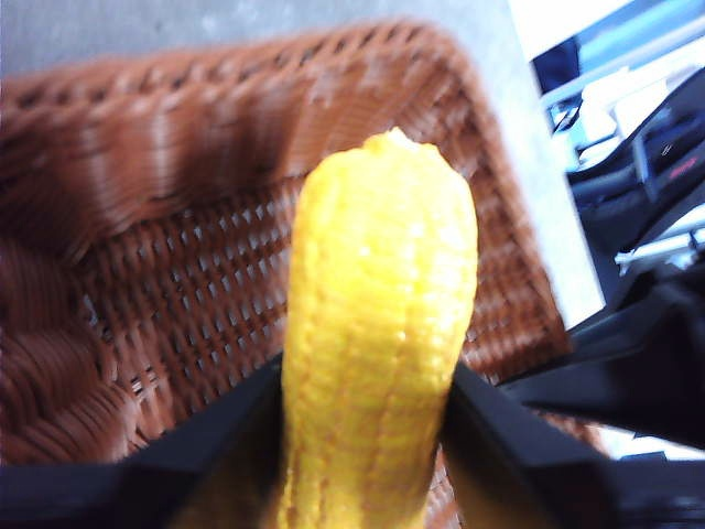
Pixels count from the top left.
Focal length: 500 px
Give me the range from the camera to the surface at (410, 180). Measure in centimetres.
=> about 11.4 centimetres
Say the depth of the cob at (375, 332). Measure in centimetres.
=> about 11.1 centimetres
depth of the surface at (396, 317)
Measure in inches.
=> about 4.4 inches
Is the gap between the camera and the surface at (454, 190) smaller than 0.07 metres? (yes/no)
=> no
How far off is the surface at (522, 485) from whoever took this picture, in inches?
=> about 3.6 inches
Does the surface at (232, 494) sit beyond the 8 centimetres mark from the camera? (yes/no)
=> yes
